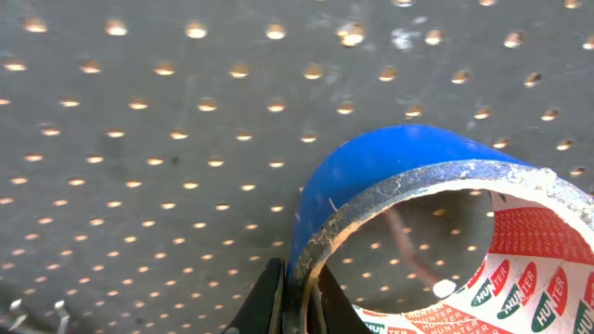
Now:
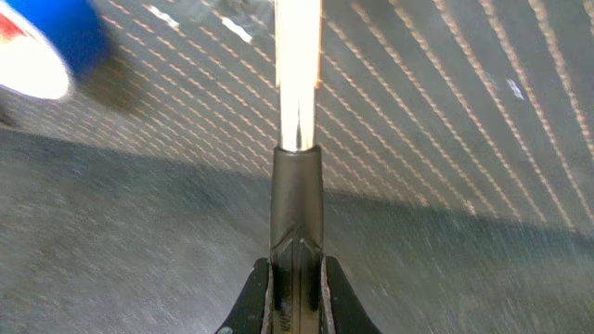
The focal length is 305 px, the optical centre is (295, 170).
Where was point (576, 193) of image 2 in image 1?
out of view
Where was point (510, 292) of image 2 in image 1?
out of view
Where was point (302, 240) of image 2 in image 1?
moved
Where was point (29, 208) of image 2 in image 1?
out of view
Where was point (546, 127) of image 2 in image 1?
out of view
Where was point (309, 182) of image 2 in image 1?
moved
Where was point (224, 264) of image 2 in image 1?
out of view
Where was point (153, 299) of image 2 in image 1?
out of view
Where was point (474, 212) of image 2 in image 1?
out of view
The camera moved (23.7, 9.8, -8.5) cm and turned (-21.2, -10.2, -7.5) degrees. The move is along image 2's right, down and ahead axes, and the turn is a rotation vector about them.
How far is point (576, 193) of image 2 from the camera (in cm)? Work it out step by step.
In image 1: out of view, so can't triangulate
Estimated depth ≈ 27.5 cm
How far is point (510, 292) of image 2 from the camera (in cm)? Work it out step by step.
In image 1: out of view, so can't triangulate
Estimated depth ≈ 30.2 cm
